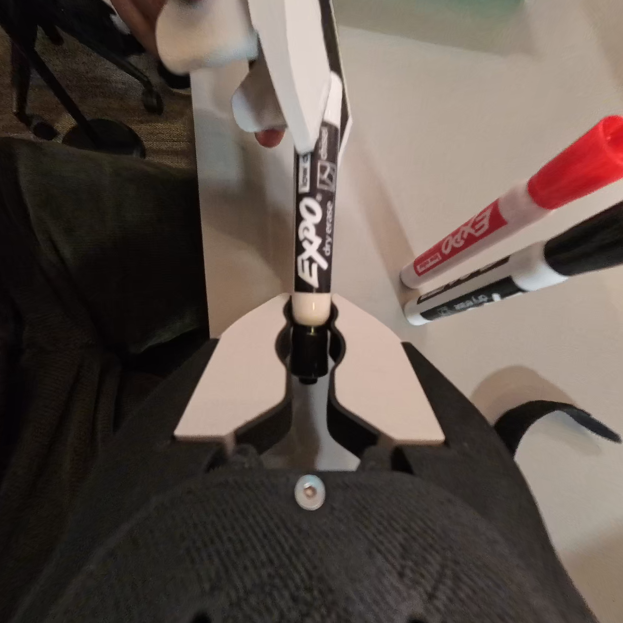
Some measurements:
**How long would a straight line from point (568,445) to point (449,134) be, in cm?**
That's roughly 25.5cm.

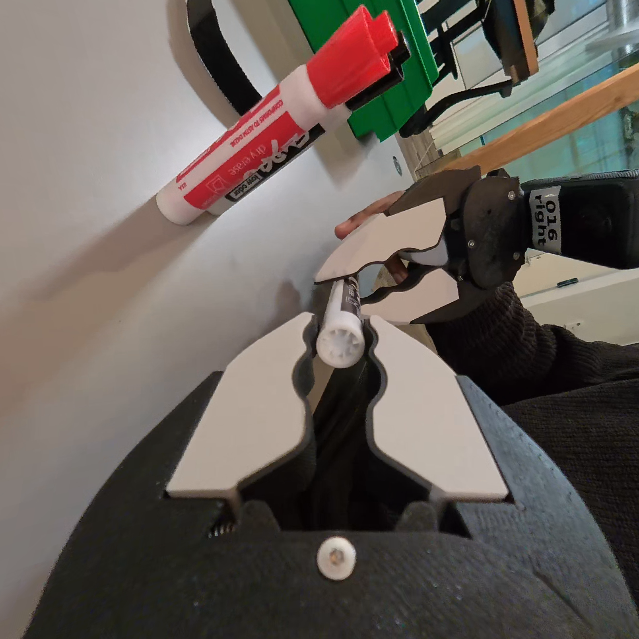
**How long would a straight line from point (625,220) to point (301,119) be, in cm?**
That's roughly 15.2cm.

